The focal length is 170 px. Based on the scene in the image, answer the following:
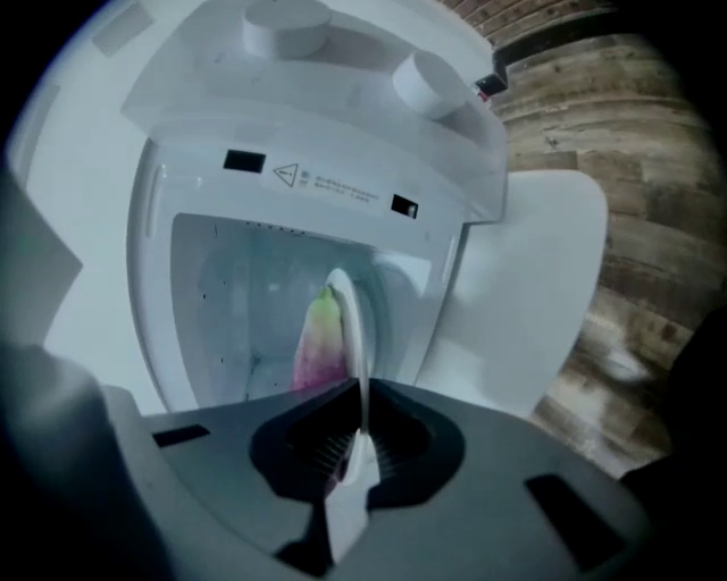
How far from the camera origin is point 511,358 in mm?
99

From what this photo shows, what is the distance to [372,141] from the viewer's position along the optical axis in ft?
0.25

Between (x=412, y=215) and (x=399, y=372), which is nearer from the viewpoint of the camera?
(x=412, y=215)

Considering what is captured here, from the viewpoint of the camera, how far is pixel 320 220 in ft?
0.33

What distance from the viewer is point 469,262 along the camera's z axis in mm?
140

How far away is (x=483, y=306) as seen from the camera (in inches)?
4.96

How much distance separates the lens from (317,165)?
0.08 meters

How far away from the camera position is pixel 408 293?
170 millimetres

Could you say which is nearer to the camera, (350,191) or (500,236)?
(350,191)

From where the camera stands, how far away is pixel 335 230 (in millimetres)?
106

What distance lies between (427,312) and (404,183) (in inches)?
4.54

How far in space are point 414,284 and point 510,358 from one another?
0.10 meters

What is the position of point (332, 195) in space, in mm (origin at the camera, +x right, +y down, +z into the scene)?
(-19, -55, 92)

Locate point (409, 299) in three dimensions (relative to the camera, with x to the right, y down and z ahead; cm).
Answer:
(4.5, 0.9, 16.9)

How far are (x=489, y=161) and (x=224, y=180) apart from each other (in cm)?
17.1

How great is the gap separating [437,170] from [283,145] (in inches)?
3.58

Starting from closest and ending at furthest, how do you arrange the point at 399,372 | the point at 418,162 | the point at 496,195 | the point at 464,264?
the point at 418,162, the point at 496,195, the point at 464,264, the point at 399,372

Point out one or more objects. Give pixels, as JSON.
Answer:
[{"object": "plate", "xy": [344, 319]}, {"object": "eggplant", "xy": [318, 339]}]
